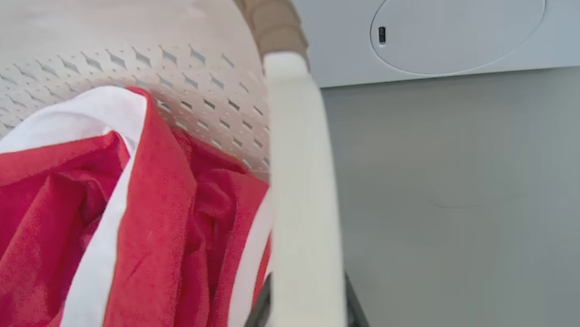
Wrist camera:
From where the picture was taken, the spot at pixel x=145, y=165 is about 0.14 metres away.
Measured point to point, the spot at pixel x=145, y=165 and the spot at pixel x=200, y=62 are 0.04 metres apart.
The spot at pixel x=27, y=107 appears at a camera distance of 0.19 metres.
With the spot at pixel x=200, y=62 set to zero depth, the spot at pixel x=346, y=75 sits at 0.10 metres.
